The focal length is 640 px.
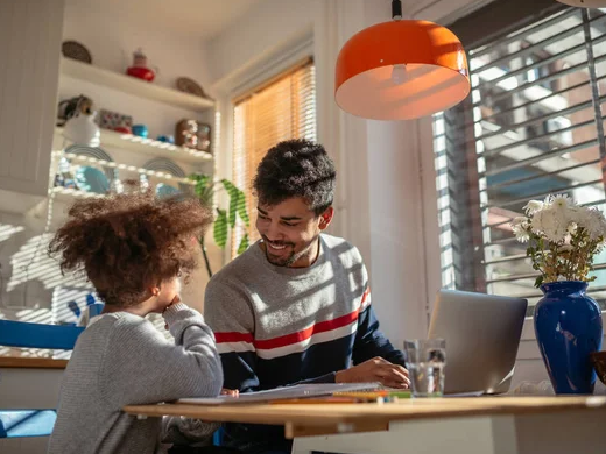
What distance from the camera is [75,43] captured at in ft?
11.5

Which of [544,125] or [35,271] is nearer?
[544,125]

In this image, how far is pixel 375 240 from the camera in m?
2.62

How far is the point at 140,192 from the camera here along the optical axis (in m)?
1.28

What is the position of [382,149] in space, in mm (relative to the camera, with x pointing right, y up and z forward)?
(337, 328, 2718)

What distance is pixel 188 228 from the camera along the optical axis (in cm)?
121

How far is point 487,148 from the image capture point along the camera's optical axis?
2559 mm

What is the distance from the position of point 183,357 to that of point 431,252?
180 centimetres

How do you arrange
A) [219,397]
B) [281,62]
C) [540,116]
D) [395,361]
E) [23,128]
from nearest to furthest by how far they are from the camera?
[219,397], [395,361], [540,116], [23,128], [281,62]

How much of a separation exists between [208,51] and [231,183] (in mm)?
1095

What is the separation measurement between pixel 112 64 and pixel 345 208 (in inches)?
72.3

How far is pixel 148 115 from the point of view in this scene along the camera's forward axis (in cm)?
385

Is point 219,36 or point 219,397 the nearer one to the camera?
point 219,397

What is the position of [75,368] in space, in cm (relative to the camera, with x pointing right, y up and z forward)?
(-37, -23, 105)

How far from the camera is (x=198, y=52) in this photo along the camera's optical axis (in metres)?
4.10

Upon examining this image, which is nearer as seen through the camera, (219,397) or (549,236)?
(219,397)

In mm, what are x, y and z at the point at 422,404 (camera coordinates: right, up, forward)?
(148, -220, 796)

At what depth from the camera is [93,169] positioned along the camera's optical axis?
3.51 meters

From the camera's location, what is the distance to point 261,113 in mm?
3744

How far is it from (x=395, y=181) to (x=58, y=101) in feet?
6.31

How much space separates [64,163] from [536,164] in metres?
2.36

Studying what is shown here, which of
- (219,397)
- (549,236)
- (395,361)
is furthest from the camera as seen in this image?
(395,361)

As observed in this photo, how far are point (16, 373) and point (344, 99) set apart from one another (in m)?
1.60
